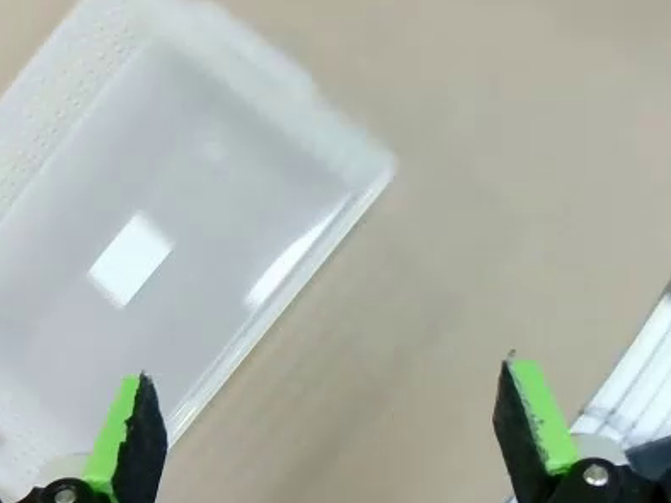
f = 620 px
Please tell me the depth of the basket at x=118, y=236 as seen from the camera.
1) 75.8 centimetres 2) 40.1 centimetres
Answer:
2
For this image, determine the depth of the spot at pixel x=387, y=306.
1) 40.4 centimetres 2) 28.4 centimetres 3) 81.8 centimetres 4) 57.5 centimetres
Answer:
1
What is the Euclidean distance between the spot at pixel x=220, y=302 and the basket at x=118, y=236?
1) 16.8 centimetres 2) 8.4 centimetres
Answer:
2
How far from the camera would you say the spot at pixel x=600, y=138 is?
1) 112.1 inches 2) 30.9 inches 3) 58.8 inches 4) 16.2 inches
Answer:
4
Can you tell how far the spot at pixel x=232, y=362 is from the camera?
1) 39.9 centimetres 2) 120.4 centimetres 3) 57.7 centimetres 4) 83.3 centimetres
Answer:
1
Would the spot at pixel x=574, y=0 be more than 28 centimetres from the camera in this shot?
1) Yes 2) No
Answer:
1
